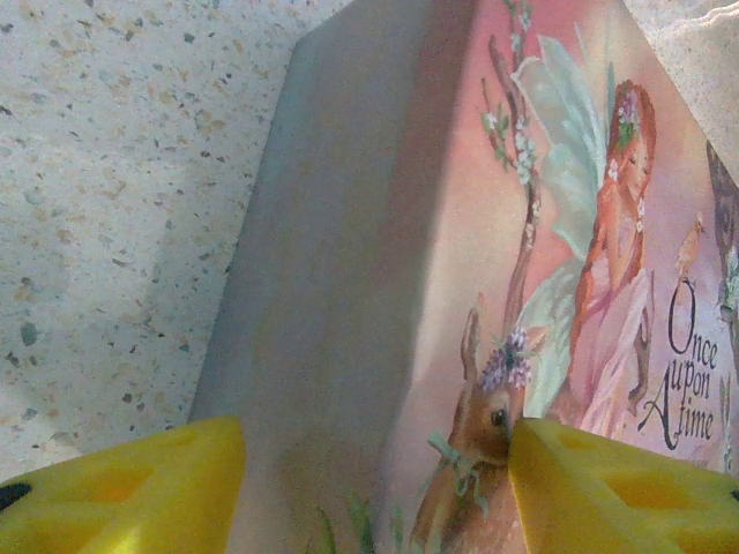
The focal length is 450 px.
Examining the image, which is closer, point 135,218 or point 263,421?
point 263,421

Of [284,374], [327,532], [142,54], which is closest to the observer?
[327,532]

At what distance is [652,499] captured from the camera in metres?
0.068

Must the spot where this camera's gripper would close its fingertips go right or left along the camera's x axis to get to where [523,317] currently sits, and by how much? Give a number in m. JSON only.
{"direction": "right", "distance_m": 0.031}

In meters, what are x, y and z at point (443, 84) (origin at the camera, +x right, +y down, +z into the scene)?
(0.014, -0.036, 0.083)

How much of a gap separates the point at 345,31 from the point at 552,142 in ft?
0.214

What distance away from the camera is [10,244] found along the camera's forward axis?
0.107 meters

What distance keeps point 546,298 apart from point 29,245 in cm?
12.3

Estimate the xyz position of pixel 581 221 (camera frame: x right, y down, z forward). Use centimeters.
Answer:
(5.1, -1.3, 10.7)

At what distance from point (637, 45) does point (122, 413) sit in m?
0.176

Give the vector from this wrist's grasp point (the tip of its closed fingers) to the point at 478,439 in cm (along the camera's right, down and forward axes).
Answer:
(1.9, -0.3, -0.8)

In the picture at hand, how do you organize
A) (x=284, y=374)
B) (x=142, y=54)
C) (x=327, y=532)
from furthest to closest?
1. (x=142, y=54)
2. (x=284, y=374)
3. (x=327, y=532)

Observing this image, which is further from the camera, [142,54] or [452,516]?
[142,54]

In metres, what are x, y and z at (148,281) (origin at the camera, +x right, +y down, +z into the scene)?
(-0.062, 0.001, 0.126)

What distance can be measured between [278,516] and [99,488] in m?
0.033

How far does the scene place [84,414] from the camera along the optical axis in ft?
0.386

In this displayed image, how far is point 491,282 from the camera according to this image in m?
0.085

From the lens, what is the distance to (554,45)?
0.096 meters

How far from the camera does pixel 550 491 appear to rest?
0.243 feet

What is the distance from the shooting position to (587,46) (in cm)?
10.5

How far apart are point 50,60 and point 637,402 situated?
187 millimetres

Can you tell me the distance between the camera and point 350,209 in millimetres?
97

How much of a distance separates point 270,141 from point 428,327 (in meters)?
0.096

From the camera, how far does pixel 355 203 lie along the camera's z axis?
0.096m

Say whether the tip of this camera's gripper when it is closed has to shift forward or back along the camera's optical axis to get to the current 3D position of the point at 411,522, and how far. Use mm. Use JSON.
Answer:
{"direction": "back", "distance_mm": 19}

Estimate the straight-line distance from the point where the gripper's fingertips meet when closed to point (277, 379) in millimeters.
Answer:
26

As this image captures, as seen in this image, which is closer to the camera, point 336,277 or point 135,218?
point 336,277
